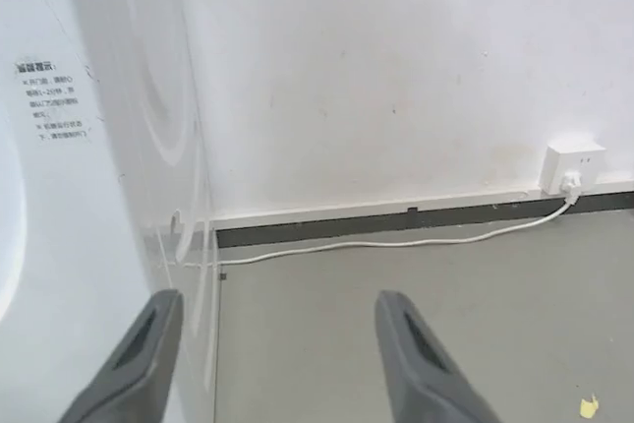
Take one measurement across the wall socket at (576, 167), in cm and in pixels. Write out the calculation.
True span ~ 10.8 cm
Edges: (543, 167), (602, 167)
Span in the image = 602 - 543 = 59 px
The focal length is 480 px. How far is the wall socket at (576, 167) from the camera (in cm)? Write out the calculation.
Distance = focal length * true span / span in the image = 480 * 10.8 / 59 = 87.9 cm
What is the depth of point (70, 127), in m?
0.297
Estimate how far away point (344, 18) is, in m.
0.755
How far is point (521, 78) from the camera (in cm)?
81.9
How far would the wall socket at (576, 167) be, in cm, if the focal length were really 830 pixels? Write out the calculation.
Distance = focal length * true span / span in the image = 830 * 10.8 / 59 = 151.9 cm
